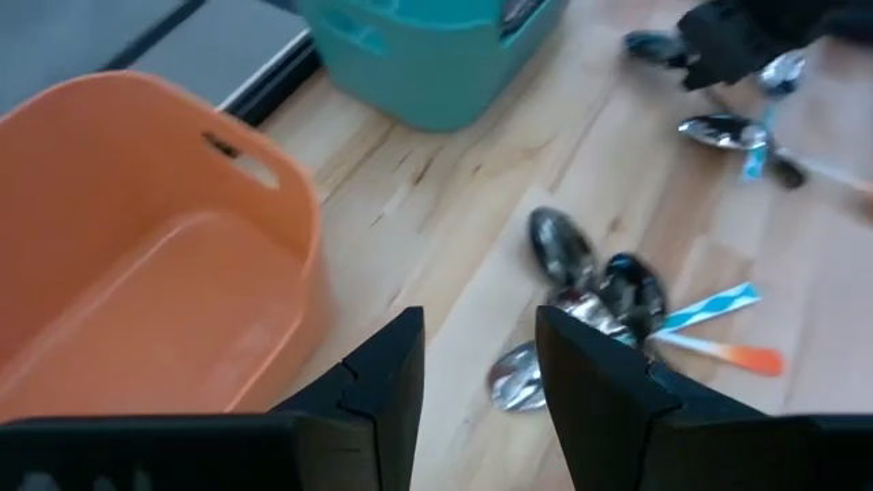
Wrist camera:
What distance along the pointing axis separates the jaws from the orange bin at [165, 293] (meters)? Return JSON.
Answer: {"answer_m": 0.182}
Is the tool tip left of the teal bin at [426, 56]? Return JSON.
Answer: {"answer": false}
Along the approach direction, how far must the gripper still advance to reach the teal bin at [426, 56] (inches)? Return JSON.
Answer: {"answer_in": 8.7}
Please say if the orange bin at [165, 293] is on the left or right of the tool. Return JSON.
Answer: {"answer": "left"}
